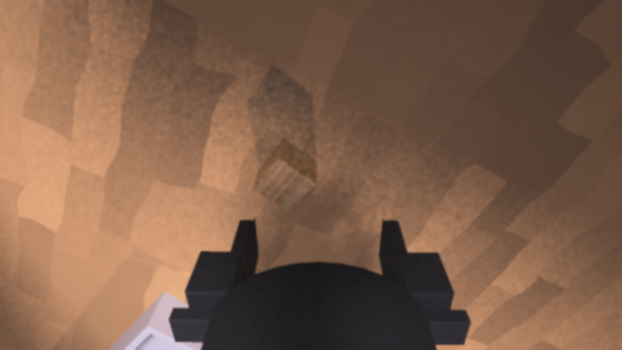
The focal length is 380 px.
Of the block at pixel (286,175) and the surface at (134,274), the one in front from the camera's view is the block at pixel (286,175).
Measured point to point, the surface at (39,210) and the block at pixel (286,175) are 0.214 m apart.
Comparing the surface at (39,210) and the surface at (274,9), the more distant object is the surface at (39,210).
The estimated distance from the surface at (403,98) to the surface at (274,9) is 0.098 m.
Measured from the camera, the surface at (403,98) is 0.247 m away.
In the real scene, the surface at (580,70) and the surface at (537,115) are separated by 0.034 m, point to point.
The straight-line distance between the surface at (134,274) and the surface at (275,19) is 0.254 m.
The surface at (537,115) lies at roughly 0.249 m from the camera.
